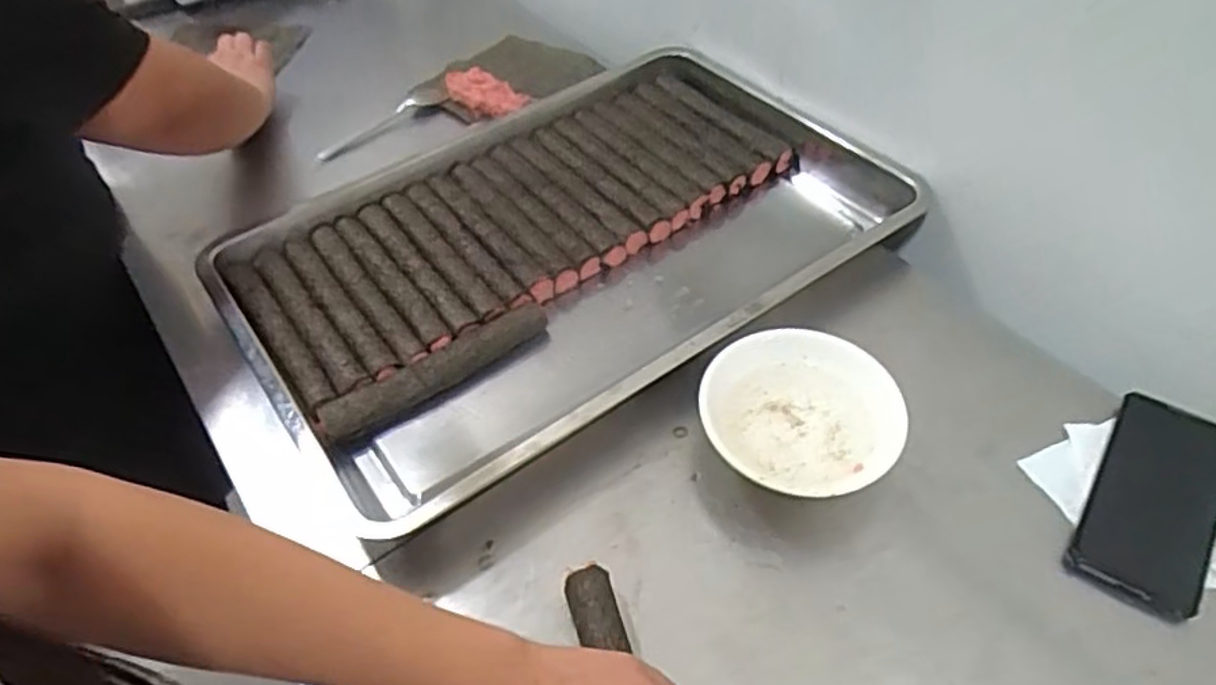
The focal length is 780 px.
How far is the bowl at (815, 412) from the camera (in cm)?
59.5
